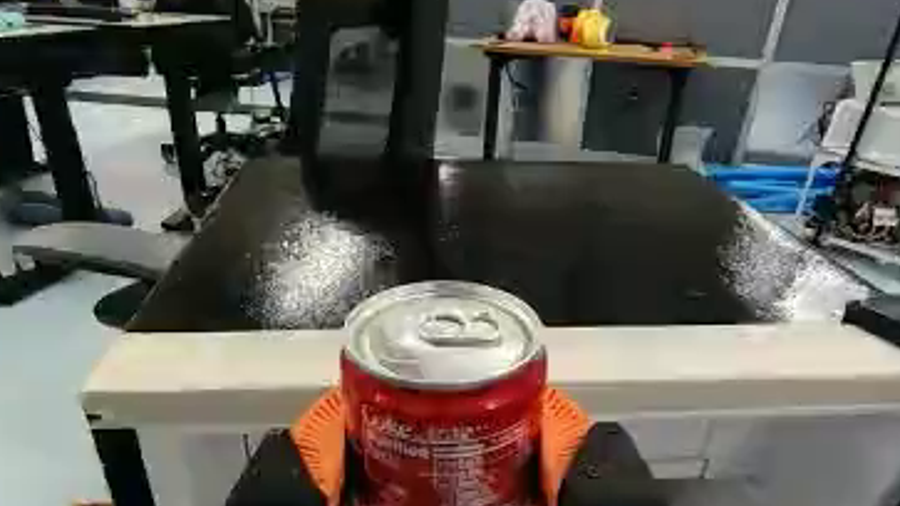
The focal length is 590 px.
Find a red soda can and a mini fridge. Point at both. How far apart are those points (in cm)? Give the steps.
Red soda can: pixel (450, 484), depth ≈ 15.5 cm
Mini fridge: pixel (581, 244), depth ≈ 44.3 cm
Difference in the image plane ≈ 13.7 cm
Depth difference = 44.3 - 15.5 = 28.8 cm
Distance = √(difference in the image plane² + depth difference²) = √(13.7² + 28.8²) = 31.9 cm
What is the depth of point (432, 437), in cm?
14.8
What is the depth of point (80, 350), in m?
1.677
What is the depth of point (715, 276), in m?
0.403
